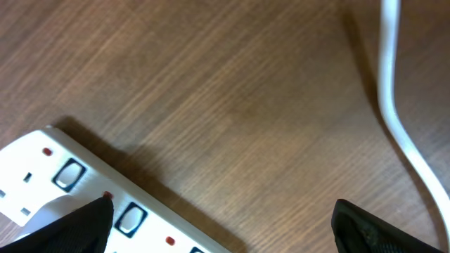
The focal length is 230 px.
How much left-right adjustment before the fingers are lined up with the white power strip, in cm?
left 12.1 centimetres
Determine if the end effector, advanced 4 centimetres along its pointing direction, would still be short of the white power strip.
yes
